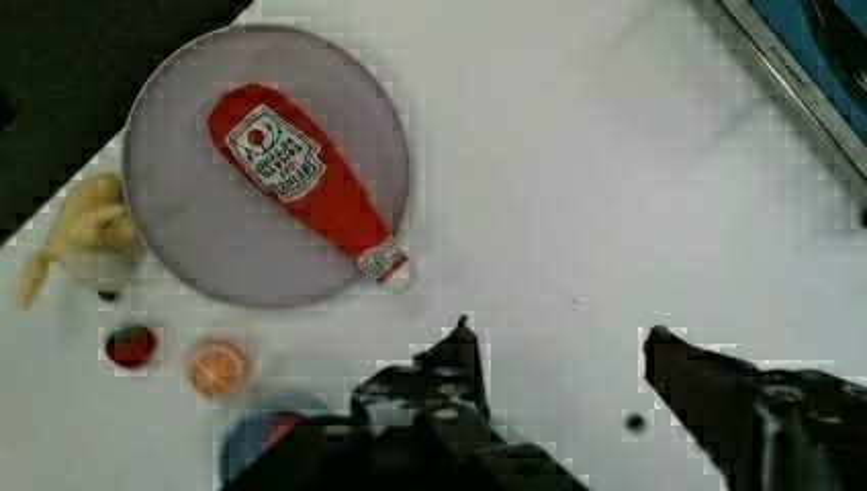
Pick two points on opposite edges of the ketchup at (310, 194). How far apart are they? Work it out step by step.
True size ~ 6.1 cm
Endpoints: (292, 213), (344, 161)
Size in the image = sqrt((344 - 292)**2 + (213 - 161)**2) = 74 px
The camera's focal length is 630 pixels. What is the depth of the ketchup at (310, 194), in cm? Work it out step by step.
Depth = focal length * true size / size in the image = 630 * 6.1 / 74 = 51.9 cm
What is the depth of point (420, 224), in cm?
56.9
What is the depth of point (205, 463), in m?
0.566
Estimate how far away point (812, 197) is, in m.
0.566
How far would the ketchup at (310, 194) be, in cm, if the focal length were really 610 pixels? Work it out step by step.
Depth = focal length * true size / size in the image = 610 * 6.1 / 74 = 50.3 cm
